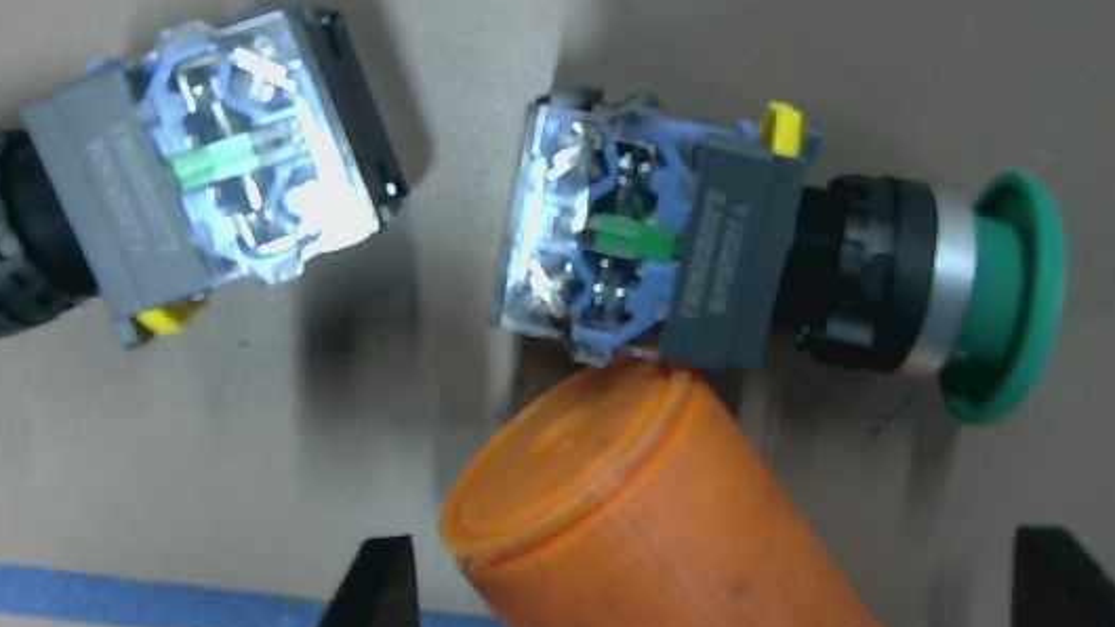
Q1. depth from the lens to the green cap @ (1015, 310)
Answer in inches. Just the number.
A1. 5.5

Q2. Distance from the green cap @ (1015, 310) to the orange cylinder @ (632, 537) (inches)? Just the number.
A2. 2.5

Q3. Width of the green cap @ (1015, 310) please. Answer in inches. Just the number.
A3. 0.5

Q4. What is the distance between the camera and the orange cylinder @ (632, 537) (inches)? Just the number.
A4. 5.2

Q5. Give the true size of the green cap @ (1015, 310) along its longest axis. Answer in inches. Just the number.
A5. 1.5

